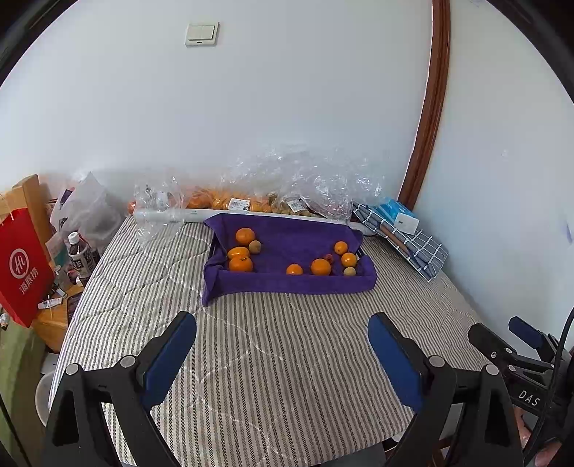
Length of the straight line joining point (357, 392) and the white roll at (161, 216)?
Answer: 20.3 in
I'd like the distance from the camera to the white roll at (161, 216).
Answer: 18.2 in
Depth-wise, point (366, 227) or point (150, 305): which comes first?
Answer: point (150, 305)
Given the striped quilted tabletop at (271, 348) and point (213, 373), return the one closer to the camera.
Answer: point (213, 373)
